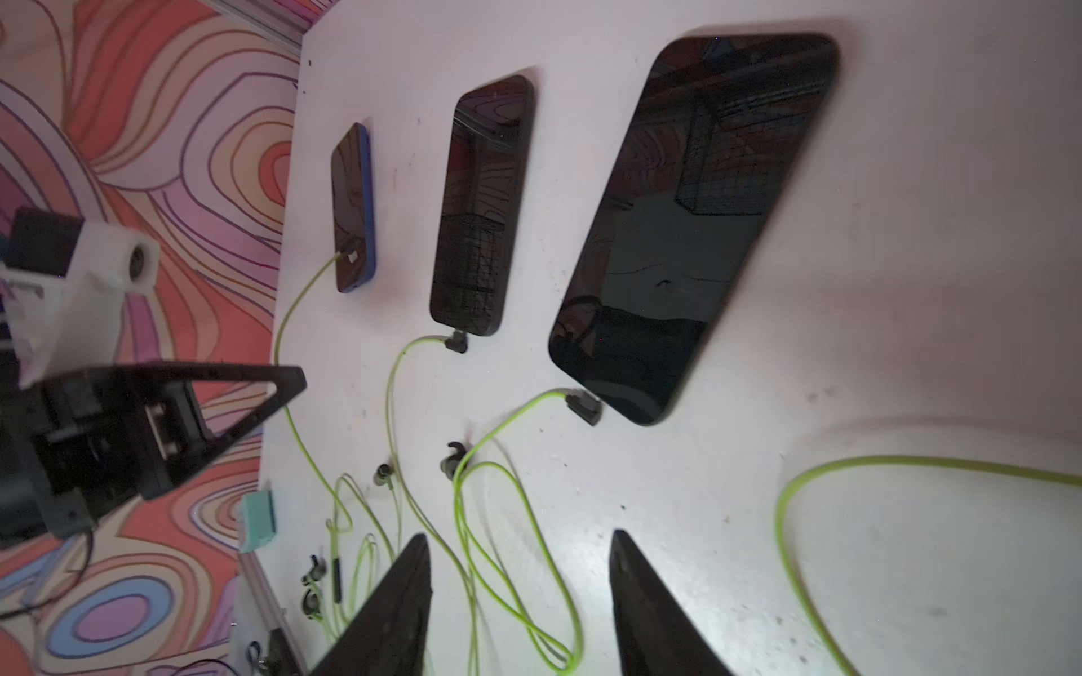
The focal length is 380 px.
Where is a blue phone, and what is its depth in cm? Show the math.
Location: (351, 160)
Endpoints: (349, 130), (357, 286)
Size in pixels = sqrt((357 - 349)^2 + (286 - 130)^2) = 156 px
True size ≈ 15.6 cm
Distance = focal length * true size / size in pixels = 380 * 15.6 / 156 = 38.0 cm
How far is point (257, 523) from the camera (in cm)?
50.1
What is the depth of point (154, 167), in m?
0.485
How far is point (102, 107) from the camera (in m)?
0.447
